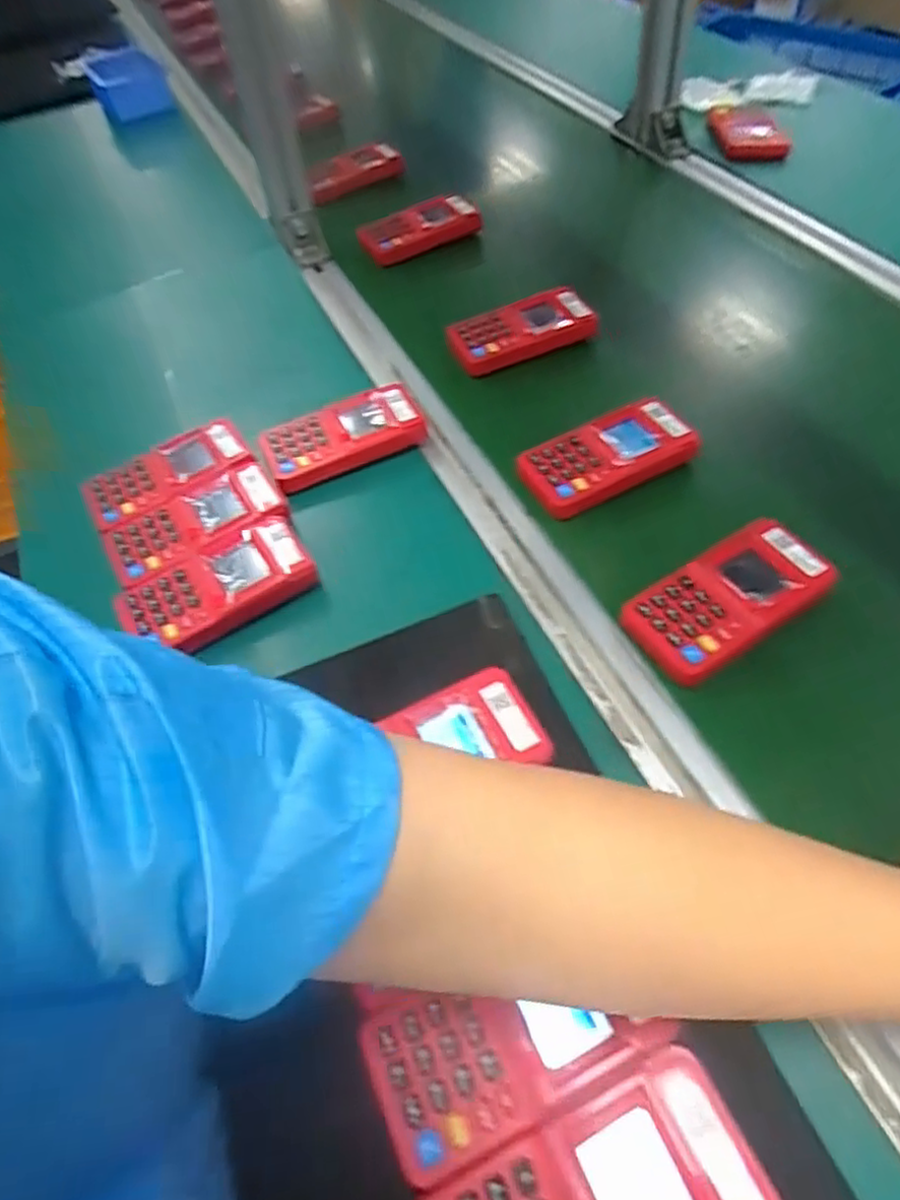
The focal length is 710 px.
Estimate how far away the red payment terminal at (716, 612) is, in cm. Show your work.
Edge pixels: (646, 655), (807, 543)
True size: about 12.1 cm
Size in the image = sqrt((807 - 646)^2 + (655 - 543)^2) = 196 px
Depth = focal length * true size / size in the image = 710 * 12.1 / 196 = 43.8 cm
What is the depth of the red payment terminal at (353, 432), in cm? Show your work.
Edge pixels: (267, 468), (418, 408)
True size: about 12.7 cm
Size in the image = sqrt((418 - 267)^2 + (468 - 408)^2) = 162 px
Depth = focal length * true size / size in the image = 710 * 12.7 / 162 = 55.7 cm
